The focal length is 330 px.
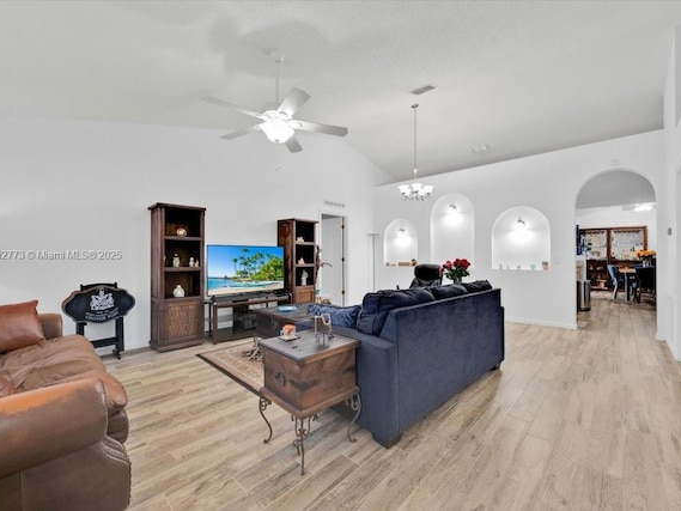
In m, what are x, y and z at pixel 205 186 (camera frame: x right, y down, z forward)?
(-2.08, -1.07, 5.13)

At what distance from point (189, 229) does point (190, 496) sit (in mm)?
3947

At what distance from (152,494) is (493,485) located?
5.95 feet

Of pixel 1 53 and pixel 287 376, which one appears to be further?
pixel 1 53

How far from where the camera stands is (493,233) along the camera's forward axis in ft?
20.4

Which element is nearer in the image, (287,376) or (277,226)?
(287,376)

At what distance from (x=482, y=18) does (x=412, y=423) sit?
12.0ft

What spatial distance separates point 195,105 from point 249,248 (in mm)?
2150

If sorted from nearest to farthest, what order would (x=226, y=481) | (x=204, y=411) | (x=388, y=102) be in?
(x=226, y=481), (x=204, y=411), (x=388, y=102)

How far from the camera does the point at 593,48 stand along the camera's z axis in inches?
144

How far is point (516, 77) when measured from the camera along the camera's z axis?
14.0 ft

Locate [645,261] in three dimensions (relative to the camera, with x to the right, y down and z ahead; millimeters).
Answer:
(8177, 156, 8448)

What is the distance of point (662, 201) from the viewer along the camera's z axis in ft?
14.3

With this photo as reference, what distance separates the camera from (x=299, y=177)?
6.34 m

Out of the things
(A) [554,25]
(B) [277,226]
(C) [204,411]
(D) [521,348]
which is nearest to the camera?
(C) [204,411]

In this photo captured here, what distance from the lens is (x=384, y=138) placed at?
6.62 m

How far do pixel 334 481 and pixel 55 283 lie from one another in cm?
416

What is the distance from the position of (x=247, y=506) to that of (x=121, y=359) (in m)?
3.24

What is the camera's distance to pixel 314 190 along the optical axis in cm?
660

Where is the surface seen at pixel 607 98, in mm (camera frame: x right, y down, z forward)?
(3832, -2250, 4545)

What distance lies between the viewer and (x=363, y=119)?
5.69 metres

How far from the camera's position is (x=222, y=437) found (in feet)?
7.48

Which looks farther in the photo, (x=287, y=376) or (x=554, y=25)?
(x=554, y=25)
